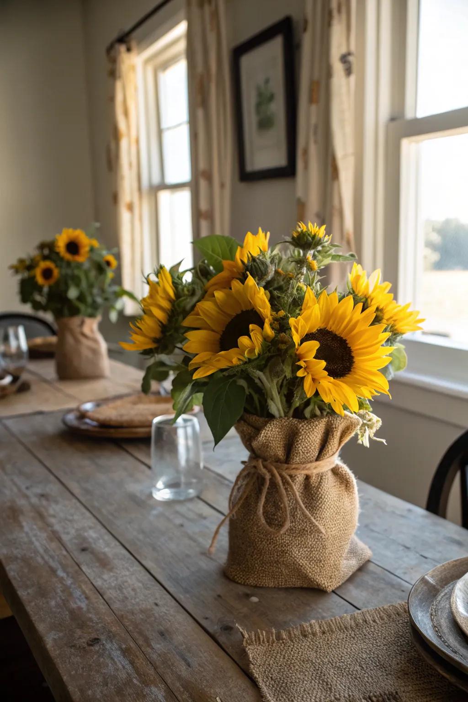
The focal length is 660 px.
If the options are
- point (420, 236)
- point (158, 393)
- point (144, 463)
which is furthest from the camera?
point (420, 236)

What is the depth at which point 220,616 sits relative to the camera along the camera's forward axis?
2.40ft

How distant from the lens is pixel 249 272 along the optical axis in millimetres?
715

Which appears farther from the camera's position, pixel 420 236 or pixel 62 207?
pixel 62 207

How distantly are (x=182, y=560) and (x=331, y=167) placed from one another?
154 cm

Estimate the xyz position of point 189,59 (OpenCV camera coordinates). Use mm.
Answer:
(-196, -1300, 2930)

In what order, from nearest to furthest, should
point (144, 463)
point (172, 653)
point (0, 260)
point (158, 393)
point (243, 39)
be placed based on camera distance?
point (172, 653) → point (144, 463) → point (158, 393) → point (243, 39) → point (0, 260)

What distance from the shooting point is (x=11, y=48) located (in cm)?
416

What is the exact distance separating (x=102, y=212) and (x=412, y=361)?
3.01 m

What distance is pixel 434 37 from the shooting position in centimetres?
192

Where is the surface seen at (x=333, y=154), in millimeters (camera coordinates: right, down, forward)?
(314, -621, 2076)

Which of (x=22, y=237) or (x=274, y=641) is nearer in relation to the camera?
(x=274, y=641)

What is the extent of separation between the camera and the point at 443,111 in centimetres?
192

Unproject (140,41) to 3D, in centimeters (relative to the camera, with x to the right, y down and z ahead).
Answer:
(-51, -169, 359)

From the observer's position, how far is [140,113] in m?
3.86

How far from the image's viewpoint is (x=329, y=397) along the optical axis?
0.66m

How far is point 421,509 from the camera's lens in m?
1.02

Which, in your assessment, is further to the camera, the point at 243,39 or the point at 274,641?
the point at 243,39

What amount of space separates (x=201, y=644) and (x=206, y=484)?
47 cm

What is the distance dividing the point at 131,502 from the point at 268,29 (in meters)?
2.01

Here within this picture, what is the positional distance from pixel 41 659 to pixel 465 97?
69.9 inches

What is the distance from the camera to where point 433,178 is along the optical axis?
1963 millimetres

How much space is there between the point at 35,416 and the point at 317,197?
1.15 meters
